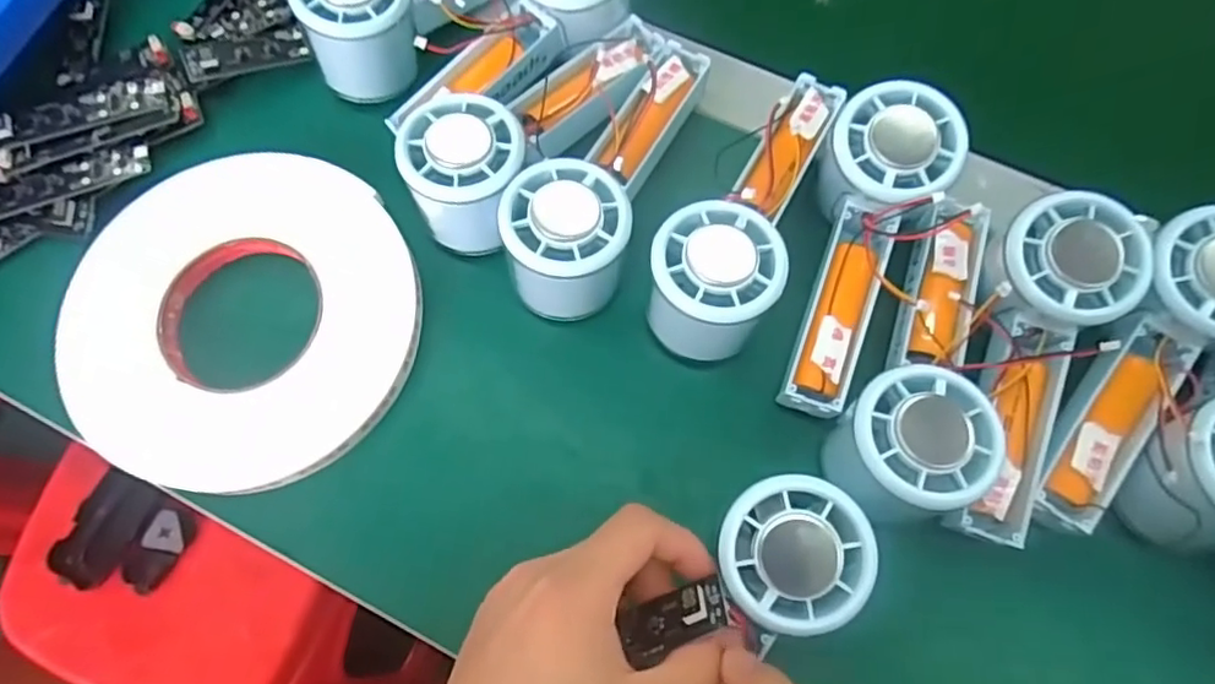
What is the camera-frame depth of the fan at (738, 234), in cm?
34.7
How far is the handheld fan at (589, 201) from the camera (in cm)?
35.1
